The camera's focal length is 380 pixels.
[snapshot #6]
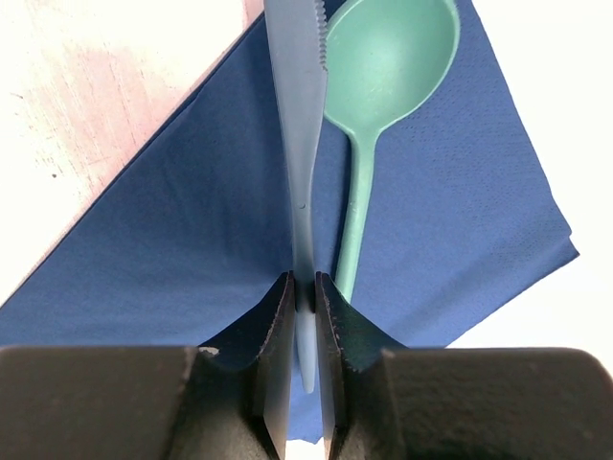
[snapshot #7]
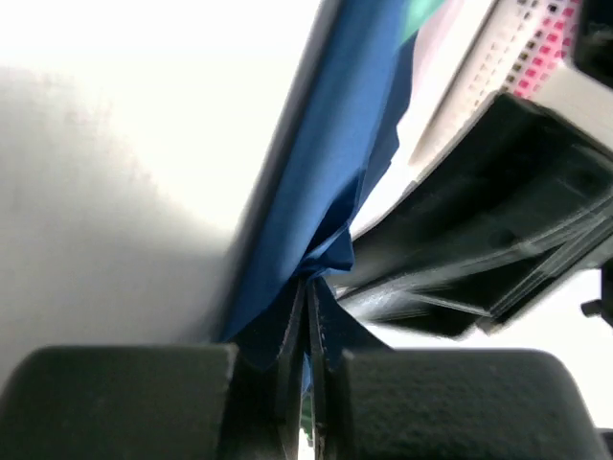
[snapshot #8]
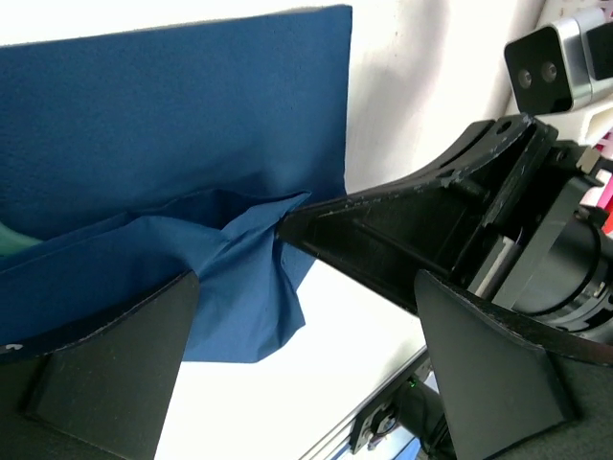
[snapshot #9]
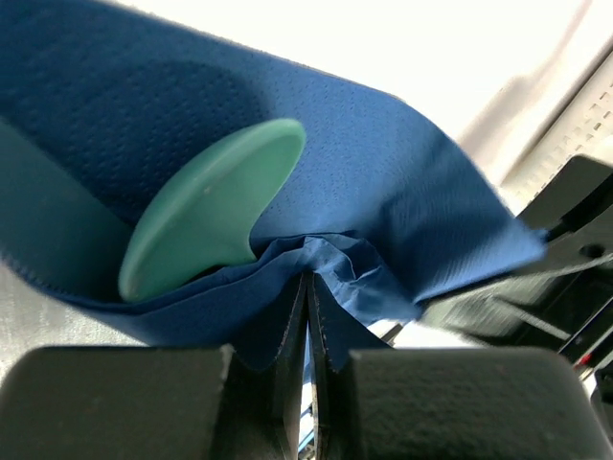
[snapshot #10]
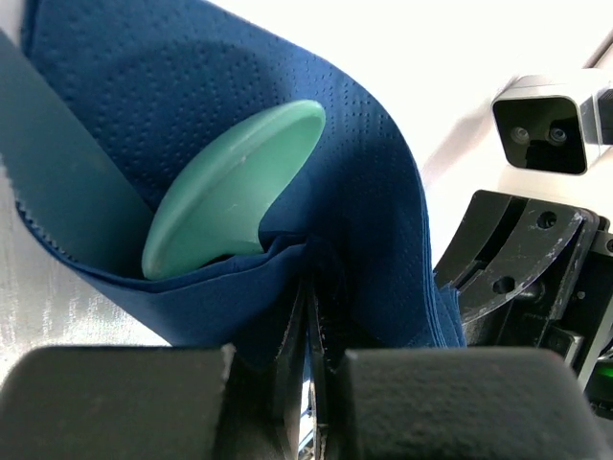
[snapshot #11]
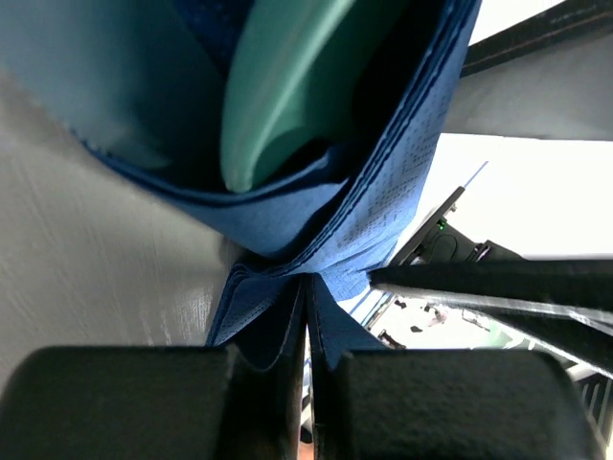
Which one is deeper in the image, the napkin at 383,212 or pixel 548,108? the napkin at 383,212
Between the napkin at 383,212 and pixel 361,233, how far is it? 0.5 inches
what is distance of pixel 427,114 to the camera 3.7 inches
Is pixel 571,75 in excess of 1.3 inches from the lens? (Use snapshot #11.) yes
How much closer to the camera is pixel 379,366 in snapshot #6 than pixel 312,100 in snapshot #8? 5.5 inches
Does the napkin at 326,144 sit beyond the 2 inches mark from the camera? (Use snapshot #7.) yes
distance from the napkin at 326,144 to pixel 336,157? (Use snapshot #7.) 0.2 inches
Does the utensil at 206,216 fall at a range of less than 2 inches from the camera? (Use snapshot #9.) no
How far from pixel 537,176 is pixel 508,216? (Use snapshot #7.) 0.8 inches
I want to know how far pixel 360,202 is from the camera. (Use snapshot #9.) 5.9 inches
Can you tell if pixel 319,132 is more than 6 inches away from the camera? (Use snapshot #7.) no
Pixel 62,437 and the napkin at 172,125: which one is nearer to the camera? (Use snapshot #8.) pixel 62,437
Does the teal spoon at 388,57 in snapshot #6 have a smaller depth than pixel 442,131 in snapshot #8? yes
